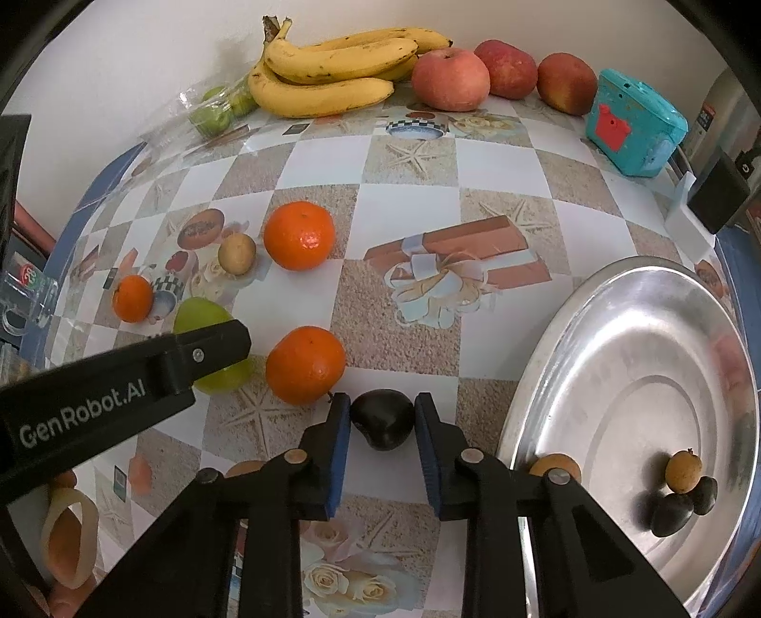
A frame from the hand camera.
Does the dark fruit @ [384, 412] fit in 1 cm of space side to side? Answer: Nope.
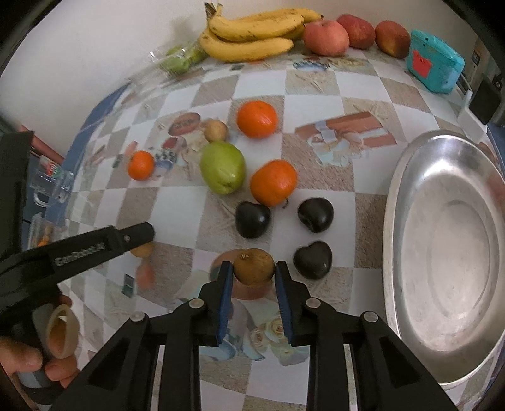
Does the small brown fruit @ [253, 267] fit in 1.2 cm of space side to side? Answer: Nope.
